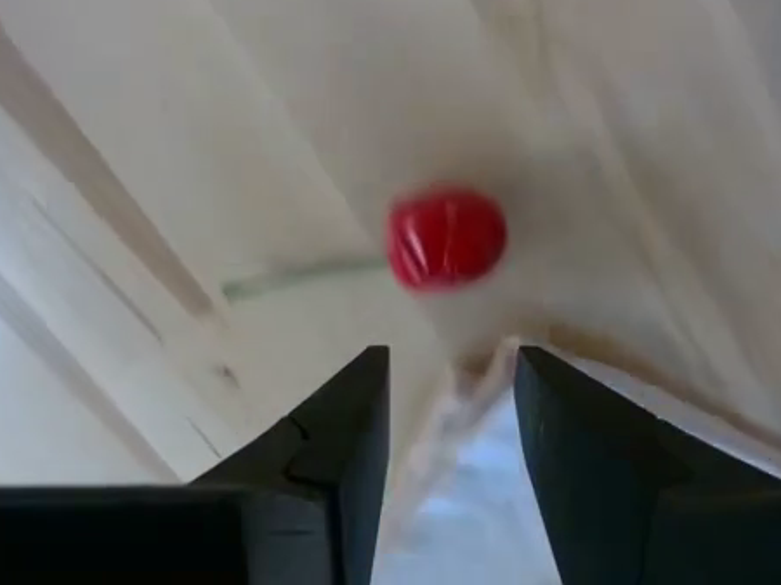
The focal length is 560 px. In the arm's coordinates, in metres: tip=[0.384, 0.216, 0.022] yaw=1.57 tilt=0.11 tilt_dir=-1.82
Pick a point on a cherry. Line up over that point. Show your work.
Cherry: at (445, 236)
Where the gripper would land: (468, 310)
Gap right in the image ≈ -0.005 m
Gap up in the image ≈ 0.023 m
Image right, in the arm's axes = (cos(yaw), sin(yaw)) = (cos(1.57), sin(1.57)) = (0.001, 1.000)
Image up, in the arm's axes = (-sin(yaw), cos(yaw)) = (-1.000, 0.001)
Move = gap right × image right + gap up × image up = -0.005 × (0.001, 1.000) + 0.023 × (-1.000, 0.001) = (-0.023, -0.005) m
Target = tip + move = (0.384, 0.216) + (-0.023, -0.005) = (0.361, 0.211) m
Distance to move = √((-0.023)² + (-0.005)²) = 0.024 m
Lined up before the move (within 0.02 m)? 0.024 ≥ 0.02, so no
